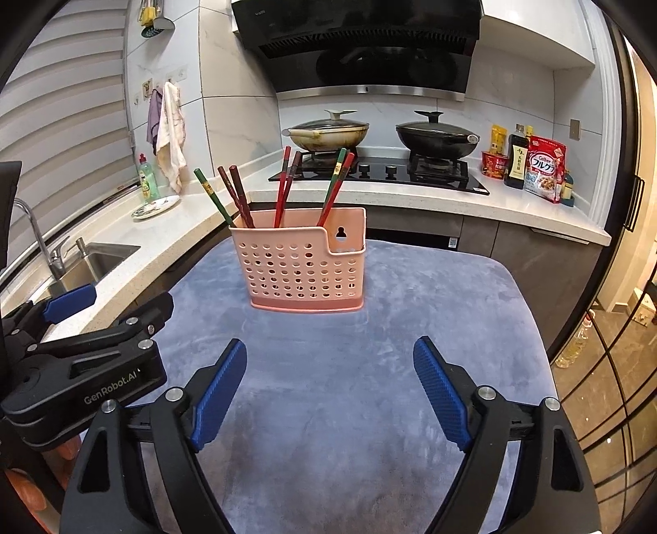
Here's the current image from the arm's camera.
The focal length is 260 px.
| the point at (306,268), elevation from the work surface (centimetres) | 8.3 |
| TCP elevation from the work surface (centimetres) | 17.4 |
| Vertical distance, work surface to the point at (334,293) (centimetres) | 3.4 |
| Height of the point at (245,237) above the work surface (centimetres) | 13.1 |
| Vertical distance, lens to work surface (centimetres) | 28.0 |
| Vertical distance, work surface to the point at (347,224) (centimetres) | 12.0 |
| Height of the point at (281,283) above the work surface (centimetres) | 5.4 |
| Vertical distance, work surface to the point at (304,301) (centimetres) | 2.0 |
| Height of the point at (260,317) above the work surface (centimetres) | 0.0 |
